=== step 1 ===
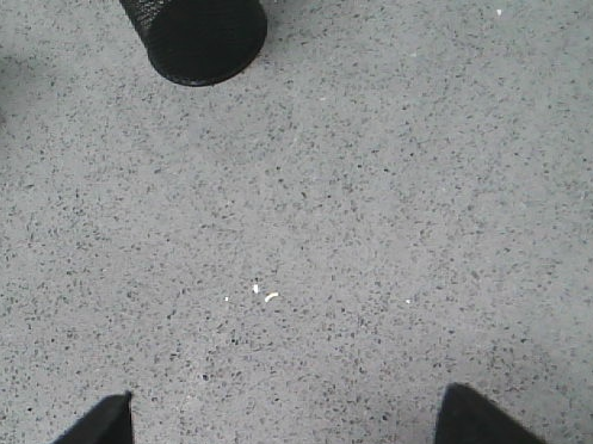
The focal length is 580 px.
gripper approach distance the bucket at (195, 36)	11.8 inches
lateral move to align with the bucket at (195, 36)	2.2 inches to the left
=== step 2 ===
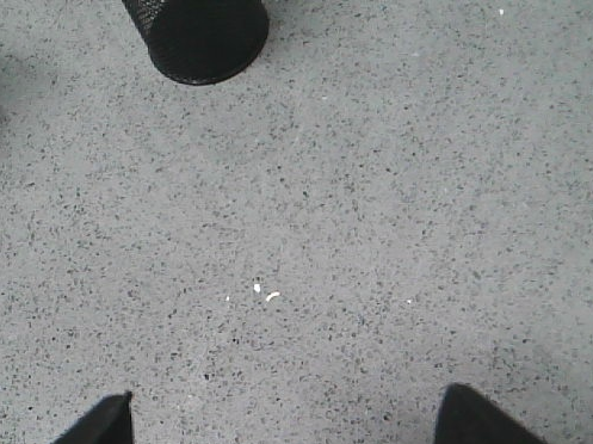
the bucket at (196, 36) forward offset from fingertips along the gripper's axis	11.6 inches
